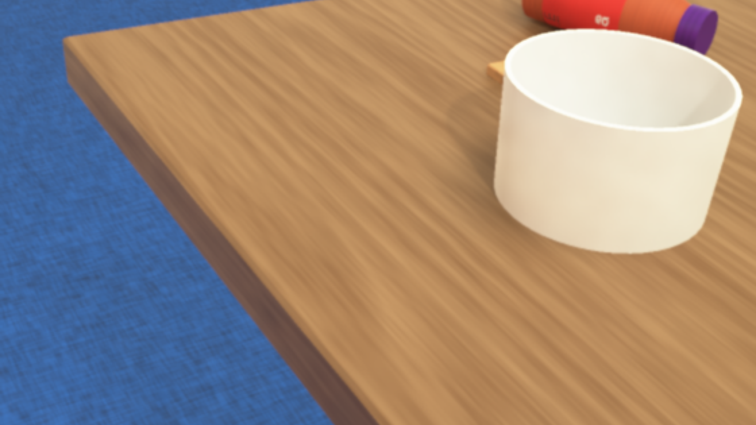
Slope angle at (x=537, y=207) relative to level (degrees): 88
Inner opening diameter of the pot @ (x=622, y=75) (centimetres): 10
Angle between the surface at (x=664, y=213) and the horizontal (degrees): 88
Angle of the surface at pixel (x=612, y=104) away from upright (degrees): 2
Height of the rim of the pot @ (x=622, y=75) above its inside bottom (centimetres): 5
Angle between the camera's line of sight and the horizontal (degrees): 32
